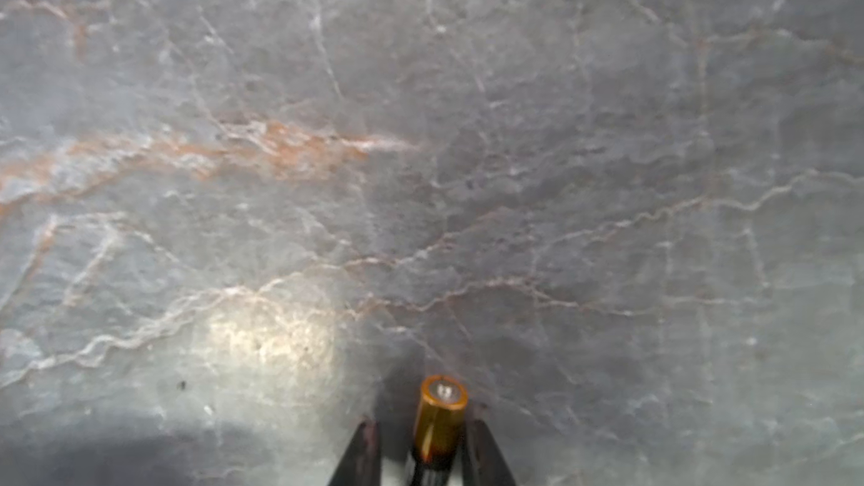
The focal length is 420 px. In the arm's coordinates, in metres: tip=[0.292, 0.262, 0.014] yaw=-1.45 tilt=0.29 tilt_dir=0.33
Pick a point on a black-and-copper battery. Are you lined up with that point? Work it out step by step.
Black-and-copper battery: at (441, 396)
Where the gripper would land: (420, 450)
Error right in the picture ≈ 0.005 m
Error up in the picture ≈ 0.015 m
Picture right, in the arm's axes = (cos(yaw), sin(yaw)) = (cos(-1.45), sin(-1.45)) = (0.121, -0.993)
Picture up, in the arm's axes = (-sin(yaw), cos(yaw)) = (0.993, 0.121)
Move = error right × picture right + error up × picture up = 0.005 × (0.121, -0.993) + 0.015 × (0.993, 0.121) = (0.015, -0.003) m
Target = tip + move = (0.292, 0.262) + (0.015, -0.003) = (0.307, 0.259) m
Length of the move = √(0.015² + (-0.003)²) = 0.015 m
Lined up (within 0.02 m)? 0.015 < 0.02, so yes
